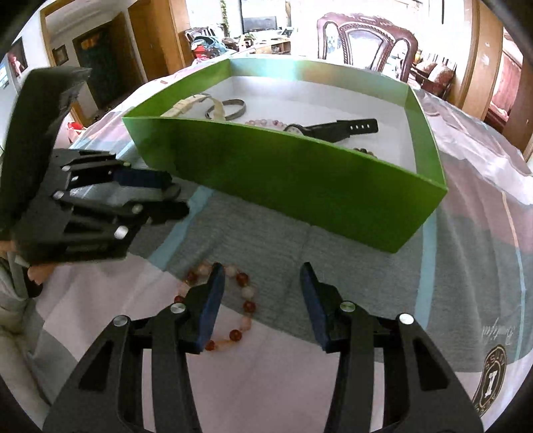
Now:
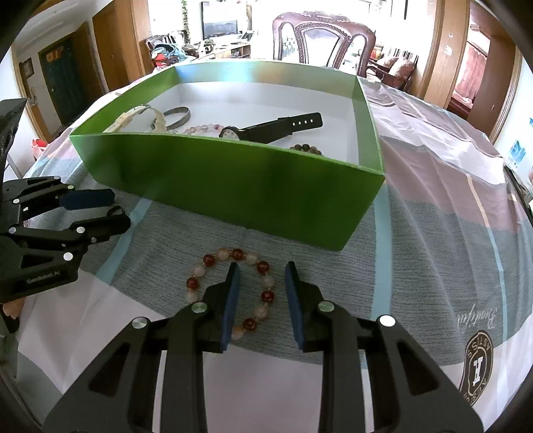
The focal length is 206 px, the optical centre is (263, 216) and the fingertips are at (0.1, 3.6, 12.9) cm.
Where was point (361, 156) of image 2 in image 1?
[419, 166]
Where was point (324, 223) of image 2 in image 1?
[387, 227]
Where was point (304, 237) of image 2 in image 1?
[364, 238]
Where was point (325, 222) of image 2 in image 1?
[388, 226]
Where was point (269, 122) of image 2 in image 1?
[330, 124]
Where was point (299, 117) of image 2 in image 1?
[357, 121]
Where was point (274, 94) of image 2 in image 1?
[327, 95]
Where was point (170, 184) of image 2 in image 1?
[231, 174]
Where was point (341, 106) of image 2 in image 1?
[394, 113]
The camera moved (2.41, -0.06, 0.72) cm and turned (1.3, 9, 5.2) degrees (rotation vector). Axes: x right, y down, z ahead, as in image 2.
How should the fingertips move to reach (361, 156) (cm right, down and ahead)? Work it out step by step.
Same point in image 1: (419, 166)
Lens distortion: too large to triangulate
Estimated depth ≈ 13.0 cm
Right of the camera ≈ 7.0 cm
Down from the camera ≈ -4.3 cm
From the fingertips = (right, down, depth) - fingertips = (7.0, -4.3, 13.0) - (0.1, 3.6, 12.9) = (6.9, -7.9, 0.1) cm
Would the fingertips close on that exact spot? no
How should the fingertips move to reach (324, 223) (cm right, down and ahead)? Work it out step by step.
Same point in image 1: (387, 227)
Lens distortion: too large to triangulate
Estimated depth ≈ 11.6 cm
Right of the camera ≈ 3.6 cm
Down from the camera ≈ 0.4 cm
From the fingertips = (right, down, depth) - fingertips = (3.6, 0.4, 11.6) - (0.1, 3.6, 12.9) = (3.5, -3.2, -1.3) cm
Would the fingertips close on that exact spot? no
